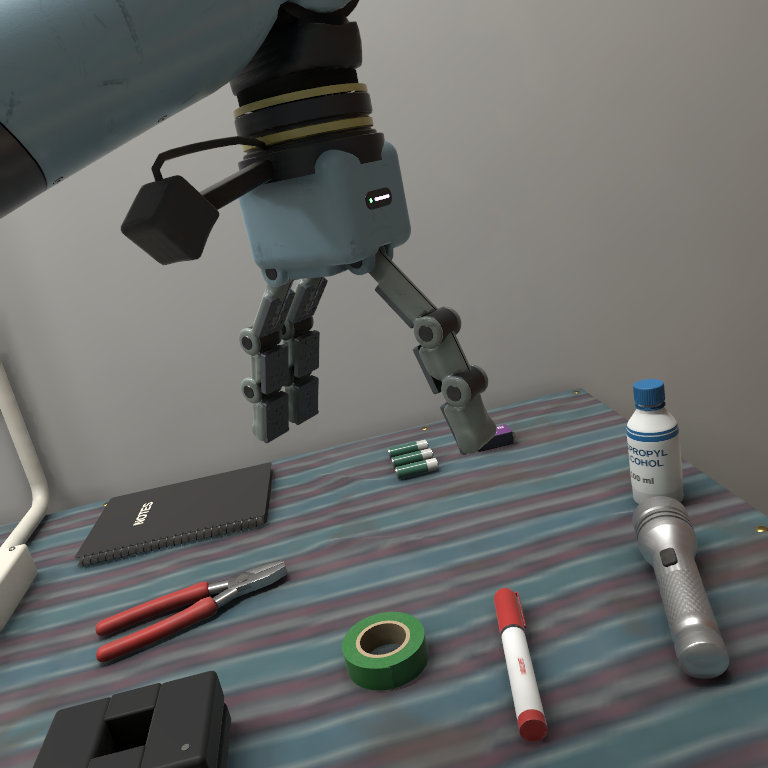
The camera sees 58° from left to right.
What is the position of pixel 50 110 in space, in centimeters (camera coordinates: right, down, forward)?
(-10.6, -8.7, 22.1)

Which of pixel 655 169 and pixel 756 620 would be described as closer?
pixel 756 620

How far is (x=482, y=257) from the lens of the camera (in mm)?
934

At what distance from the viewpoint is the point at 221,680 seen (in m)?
0.535

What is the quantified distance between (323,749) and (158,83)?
401mm

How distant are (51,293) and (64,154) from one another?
0.709 m

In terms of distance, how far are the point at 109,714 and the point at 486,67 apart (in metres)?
0.798

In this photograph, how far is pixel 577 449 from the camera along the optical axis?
0.790 meters

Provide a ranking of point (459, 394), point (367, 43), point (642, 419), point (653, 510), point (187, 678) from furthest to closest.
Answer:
point (367, 43), point (642, 419), point (653, 510), point (187, 678), point (459, 394)

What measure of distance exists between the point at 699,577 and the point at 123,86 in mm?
474

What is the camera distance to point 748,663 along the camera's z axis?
449 mm

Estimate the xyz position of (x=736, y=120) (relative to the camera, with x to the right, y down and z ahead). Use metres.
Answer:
(0.470, -0.351, 0.929)

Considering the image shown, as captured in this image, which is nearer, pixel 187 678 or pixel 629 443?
pixel 187 678

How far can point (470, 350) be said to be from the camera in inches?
38.10

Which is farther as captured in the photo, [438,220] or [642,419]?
[438,220]

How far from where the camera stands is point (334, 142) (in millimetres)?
297

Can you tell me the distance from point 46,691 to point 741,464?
0.982 meters

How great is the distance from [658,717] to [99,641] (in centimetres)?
46.2

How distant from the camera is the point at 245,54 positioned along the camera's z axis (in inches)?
10.90

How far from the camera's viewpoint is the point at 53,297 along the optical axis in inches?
34.38

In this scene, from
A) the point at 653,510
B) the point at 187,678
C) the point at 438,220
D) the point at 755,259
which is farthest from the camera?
the point at 755,259

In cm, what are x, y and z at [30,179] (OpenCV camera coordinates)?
(-11.6, -6.7, 22.9)

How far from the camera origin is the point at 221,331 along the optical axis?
914 millimetres
